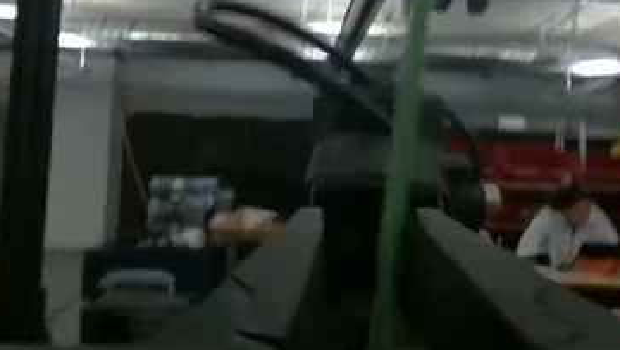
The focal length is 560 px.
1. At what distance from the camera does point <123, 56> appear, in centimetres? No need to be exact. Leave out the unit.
450
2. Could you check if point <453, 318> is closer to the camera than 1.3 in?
no
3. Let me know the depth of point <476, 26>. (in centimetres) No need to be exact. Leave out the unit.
460
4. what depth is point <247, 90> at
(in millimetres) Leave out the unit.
4498
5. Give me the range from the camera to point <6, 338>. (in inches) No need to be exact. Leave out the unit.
23
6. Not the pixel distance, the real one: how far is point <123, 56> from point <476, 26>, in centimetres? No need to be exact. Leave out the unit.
295
